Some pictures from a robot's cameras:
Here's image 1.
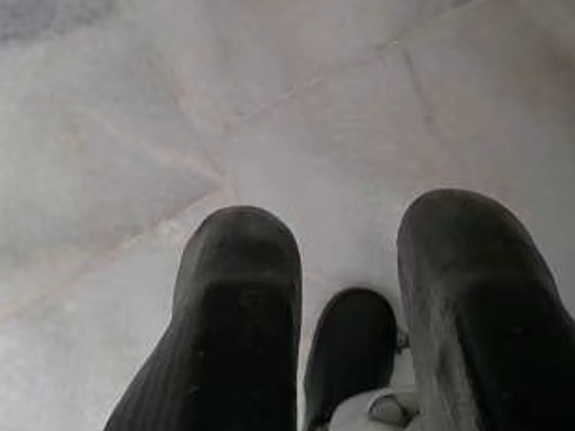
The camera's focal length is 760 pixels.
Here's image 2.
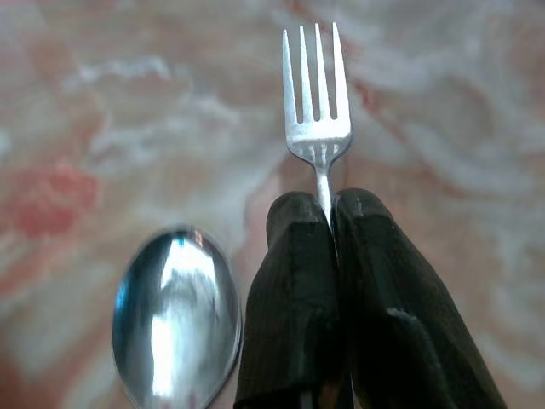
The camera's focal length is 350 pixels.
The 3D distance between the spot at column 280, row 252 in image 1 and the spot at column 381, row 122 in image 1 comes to 589 millimetres.
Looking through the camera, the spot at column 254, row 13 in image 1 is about 673 millimetres away.
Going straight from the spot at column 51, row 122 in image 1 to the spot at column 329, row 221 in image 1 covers 262 millimetres.
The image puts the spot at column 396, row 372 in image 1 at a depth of 672 millimetres.
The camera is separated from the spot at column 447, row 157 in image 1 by 670 millimetres.
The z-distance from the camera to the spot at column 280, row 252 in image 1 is 96 millimetres.
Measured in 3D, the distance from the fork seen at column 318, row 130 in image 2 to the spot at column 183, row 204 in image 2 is 67 millimetres.
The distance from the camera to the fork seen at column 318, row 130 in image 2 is 131 millimetres.
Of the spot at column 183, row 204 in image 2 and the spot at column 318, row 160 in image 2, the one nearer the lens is the spot at column 318, row 160 in image 2.
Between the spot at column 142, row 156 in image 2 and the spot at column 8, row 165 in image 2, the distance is 63 millimetres.
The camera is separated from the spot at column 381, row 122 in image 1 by 672 millimetres.
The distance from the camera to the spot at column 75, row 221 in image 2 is 145 millimetres.
